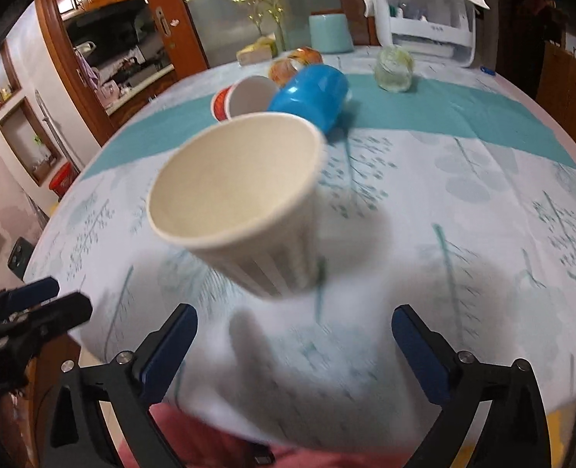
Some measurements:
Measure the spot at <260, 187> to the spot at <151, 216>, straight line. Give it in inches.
Roughly 2.4 in in a straight line.
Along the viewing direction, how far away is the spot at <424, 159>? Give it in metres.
Depth: 0.191 m.
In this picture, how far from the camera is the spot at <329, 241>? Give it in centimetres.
16.0 cm or so.
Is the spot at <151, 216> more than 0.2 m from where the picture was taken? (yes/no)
no
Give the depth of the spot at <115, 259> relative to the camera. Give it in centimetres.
I'd say 20.1 cm.
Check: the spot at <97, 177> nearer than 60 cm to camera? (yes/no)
yes
